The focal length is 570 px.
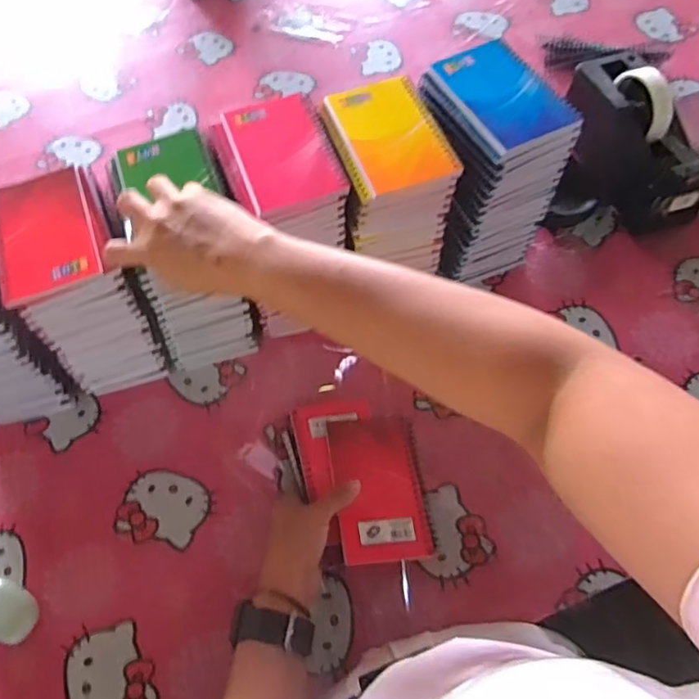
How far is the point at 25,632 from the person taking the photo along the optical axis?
480 millimetres

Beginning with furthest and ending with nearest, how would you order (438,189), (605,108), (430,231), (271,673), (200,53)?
(200,53) → (605,108) → (430,231) → (438,189) → (271,673)

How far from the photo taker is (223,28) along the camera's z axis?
87.3cm

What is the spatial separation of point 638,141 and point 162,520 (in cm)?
66.2

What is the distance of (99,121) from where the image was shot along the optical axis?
2.552ft

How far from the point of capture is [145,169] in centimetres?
56.9

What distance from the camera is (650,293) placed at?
26.24 inches

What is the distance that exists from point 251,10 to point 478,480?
31.58 inches

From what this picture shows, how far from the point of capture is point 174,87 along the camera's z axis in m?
0.807

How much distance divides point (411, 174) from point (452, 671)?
1.217 ft

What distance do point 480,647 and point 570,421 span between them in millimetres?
168

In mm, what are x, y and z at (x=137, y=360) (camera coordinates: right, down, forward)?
(-221, 11, 575)

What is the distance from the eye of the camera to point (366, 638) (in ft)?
1.648

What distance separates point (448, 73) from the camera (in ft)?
1.802

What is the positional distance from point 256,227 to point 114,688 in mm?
407

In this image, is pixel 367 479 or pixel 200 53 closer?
pixel 367 479

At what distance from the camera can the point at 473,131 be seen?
0.529 metres

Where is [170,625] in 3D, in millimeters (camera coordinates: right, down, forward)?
(-160, 246, 502)

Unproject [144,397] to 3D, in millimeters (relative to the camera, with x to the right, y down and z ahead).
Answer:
(-221, 51, 596)

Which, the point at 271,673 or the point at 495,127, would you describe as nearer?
the point at 271,673

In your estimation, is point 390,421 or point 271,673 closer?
point 271,673

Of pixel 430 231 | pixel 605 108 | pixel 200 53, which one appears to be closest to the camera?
pixel 430 231

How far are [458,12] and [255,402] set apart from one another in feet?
2.288
